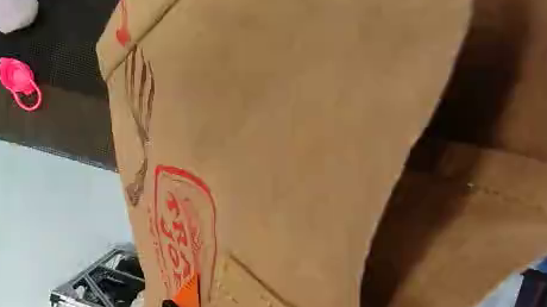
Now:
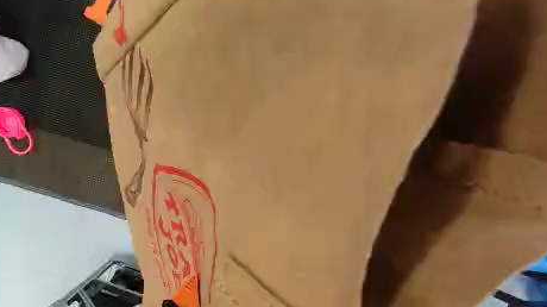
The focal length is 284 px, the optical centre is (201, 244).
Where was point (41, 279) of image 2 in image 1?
[45, 265]
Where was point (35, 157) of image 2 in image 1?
[44, 114]
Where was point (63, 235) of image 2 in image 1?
[68, 219]
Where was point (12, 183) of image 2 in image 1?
[20, 143]
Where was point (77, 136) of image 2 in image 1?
[88, 90]
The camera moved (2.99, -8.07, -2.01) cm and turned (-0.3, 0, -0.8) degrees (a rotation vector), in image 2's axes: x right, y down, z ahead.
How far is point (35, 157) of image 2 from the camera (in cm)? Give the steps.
Same point in image 1: (44, 114)
Lens distortion: small
With the camera's turn undone = (44, 114) rotated by (0.3, 0, 0.8) degrees = (45, 110)
Shift in y = 110 - 157 = -47 px
Pixels from centre = 110 - 244 = -134 px
Depth = (focal length × move down - pixels from centre × move ahead) / shift = (284 × (-8.07) - (-134) × (-2.01)) / (-47) = (-2291.88 - 269.34) / (-47) = -2561.22 / (-47) = 54.5 cm
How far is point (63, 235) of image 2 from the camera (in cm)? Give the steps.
Same point in image 1: (68, 219)
Lens distortion: small
With the camera's turn undone = (68, 219) rotated by (0.3, 0, 0.8) degrees = (68, 216)
Shift in y = 216 - 235 = -19 px
Pixels from centre = 216 - 244 = -28 px
Depth = (focal length × move down - pixels from centre × move ahead) / shift = (284 × (-8.07) - (-28) × (-2.01)) / (-19) = (-2291.88 - 56.28) / (-19) = -2348.16 / (-19) = 123.6 cm
